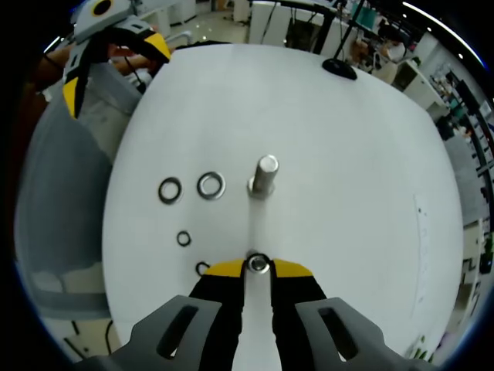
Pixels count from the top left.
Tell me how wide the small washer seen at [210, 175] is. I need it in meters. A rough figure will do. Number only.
0.03

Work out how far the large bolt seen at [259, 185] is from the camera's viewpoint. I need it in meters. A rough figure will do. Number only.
0.17

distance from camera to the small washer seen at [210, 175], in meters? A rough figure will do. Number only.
0.20

